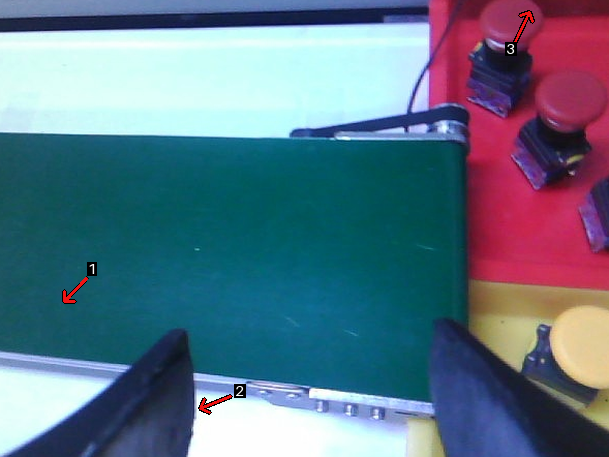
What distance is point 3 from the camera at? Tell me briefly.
Along the camera's viewing axis, point 3 is 12.7 inches out.
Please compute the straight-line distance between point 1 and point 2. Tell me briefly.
The vector from point 1 to point 2 has a length of 4.3 inches.
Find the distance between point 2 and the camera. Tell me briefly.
Point 2 lies at roughly 13.0 inches from the camera.
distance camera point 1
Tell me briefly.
Point 1 appears at a camera distance of 11.7 inches.
